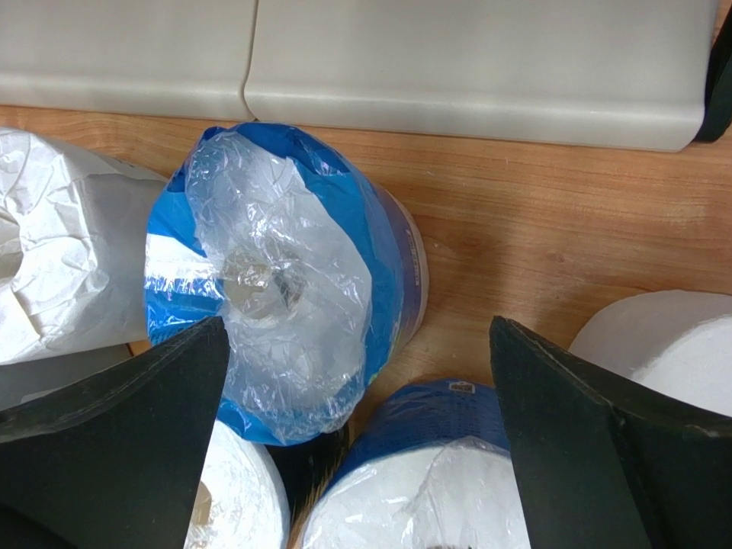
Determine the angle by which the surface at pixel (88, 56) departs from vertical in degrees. Approx. 88°.
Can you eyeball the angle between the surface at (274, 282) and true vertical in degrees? Approx. 81°.
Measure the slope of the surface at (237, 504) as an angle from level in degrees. Approx. 9°.
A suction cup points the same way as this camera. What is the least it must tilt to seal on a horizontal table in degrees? Approx. 12°.
